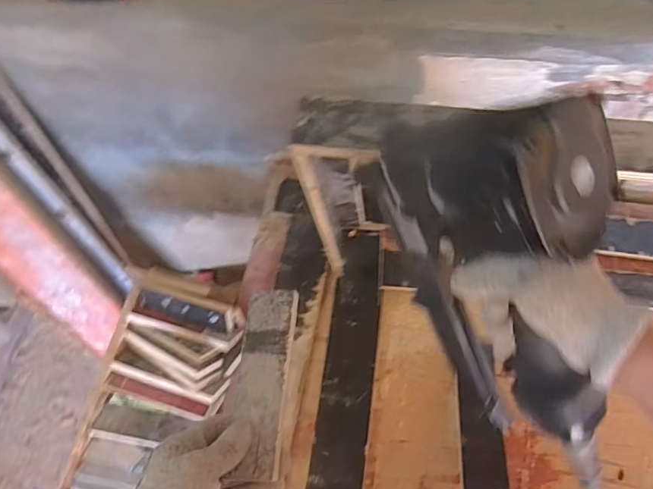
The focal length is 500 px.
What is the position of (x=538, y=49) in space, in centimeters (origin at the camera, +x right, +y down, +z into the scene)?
(27.4, -25.2, 61.7)

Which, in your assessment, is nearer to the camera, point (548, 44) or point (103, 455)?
point (548, 44)

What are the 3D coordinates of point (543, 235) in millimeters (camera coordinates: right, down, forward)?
(114, -5, 249)

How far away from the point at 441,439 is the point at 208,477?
0.43 meters

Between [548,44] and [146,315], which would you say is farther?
[146,315]

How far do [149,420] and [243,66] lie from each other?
55.0cm

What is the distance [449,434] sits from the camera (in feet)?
2.39

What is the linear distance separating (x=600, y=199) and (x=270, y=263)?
2.234 ft

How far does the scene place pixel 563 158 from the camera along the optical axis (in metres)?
0.24

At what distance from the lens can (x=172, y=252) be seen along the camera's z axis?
146.7cm

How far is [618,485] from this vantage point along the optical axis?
67.0 centimetres

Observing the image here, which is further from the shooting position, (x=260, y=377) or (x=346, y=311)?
(x=346, y=311)

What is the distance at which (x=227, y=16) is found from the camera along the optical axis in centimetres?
72.5

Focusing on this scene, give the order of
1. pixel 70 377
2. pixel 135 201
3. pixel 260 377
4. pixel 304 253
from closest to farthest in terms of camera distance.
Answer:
pixel 260 377 → pixel 304 253 → pixel 135 201 → pixel 70 377

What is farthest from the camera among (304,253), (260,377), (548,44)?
(304,253)

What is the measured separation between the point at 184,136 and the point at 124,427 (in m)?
0.51

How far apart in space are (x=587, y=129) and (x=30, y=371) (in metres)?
1.74

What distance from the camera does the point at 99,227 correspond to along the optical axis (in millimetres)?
1179

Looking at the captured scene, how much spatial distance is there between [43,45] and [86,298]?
1.848ft

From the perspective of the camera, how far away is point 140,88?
2.809ft

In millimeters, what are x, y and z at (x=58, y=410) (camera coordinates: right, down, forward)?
(-747, 474, 1540)

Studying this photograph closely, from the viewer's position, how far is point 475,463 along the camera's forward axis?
0.63m

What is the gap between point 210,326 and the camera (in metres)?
0.82
